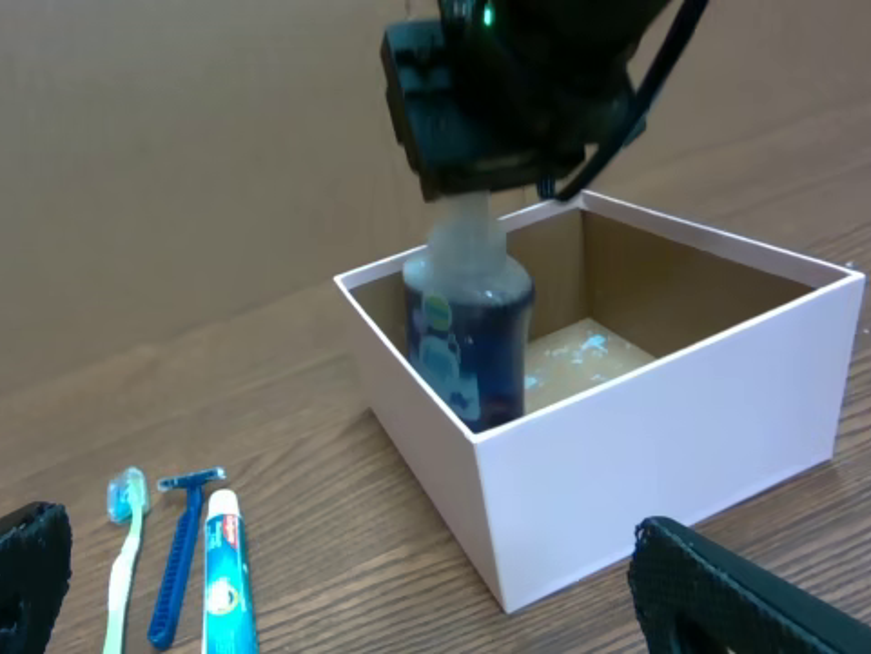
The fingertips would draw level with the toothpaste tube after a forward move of 124 mm.
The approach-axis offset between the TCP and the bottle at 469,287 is 200 mm.
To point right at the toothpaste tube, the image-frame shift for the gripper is down.
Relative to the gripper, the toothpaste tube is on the left.
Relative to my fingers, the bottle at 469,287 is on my right.
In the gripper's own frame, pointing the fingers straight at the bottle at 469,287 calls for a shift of 59 mm right and 38 mm down.
